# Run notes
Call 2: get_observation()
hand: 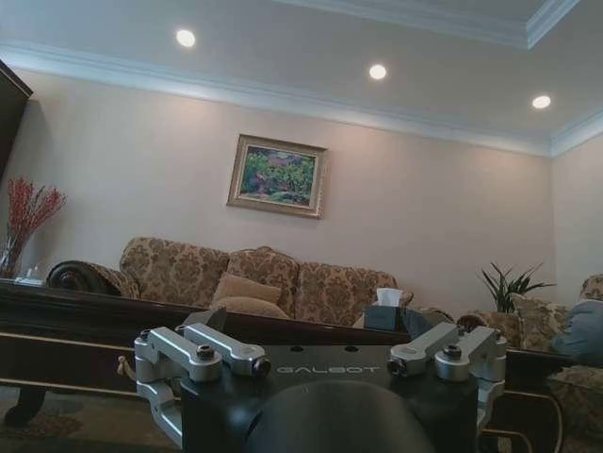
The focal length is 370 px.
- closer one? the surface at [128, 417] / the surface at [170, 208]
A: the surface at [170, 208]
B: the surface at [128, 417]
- B
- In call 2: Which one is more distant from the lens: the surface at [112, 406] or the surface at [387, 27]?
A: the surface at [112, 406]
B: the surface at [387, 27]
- B
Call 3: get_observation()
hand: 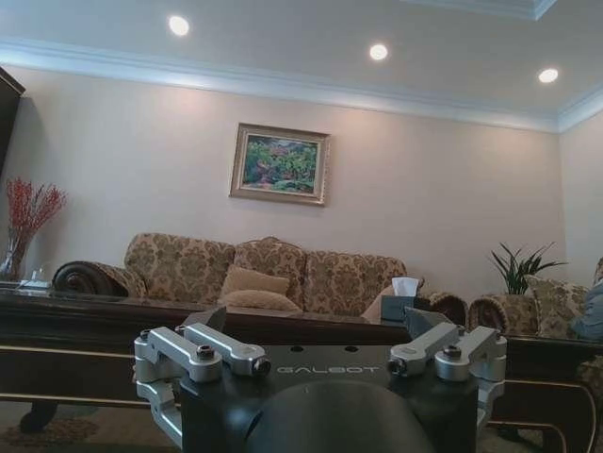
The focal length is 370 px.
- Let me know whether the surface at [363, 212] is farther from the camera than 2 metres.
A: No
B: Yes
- B
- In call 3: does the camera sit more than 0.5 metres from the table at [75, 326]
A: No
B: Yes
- B
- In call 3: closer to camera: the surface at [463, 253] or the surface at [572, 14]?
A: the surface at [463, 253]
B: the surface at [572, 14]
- B
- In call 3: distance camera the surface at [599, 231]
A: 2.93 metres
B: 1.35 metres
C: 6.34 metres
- A
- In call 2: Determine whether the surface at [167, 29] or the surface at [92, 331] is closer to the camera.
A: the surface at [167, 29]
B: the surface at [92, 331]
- B
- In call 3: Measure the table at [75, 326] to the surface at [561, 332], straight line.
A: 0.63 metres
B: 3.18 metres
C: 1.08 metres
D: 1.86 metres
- D
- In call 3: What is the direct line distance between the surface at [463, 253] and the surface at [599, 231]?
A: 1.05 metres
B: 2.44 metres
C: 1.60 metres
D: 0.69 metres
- A
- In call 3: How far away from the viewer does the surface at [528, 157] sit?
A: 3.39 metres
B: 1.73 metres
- A
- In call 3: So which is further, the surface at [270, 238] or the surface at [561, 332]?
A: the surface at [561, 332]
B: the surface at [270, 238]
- B
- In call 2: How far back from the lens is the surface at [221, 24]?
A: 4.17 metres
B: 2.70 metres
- B
